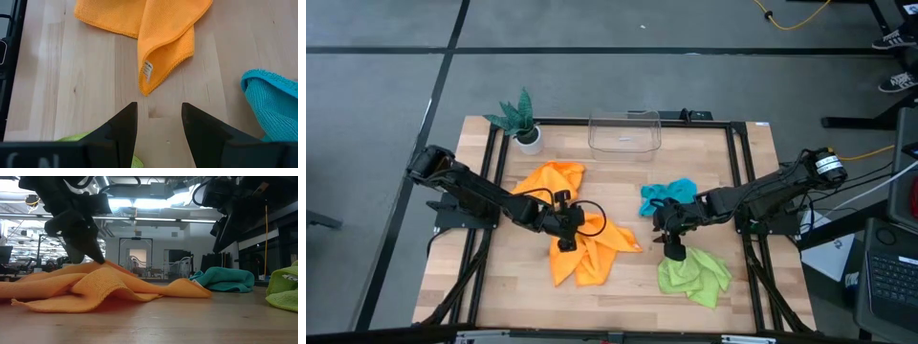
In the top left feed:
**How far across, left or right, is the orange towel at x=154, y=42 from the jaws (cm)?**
Left 0.5 cm.

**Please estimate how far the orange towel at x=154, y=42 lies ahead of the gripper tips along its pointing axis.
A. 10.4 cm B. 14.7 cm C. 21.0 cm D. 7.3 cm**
A

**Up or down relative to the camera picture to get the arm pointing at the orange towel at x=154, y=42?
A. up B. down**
A

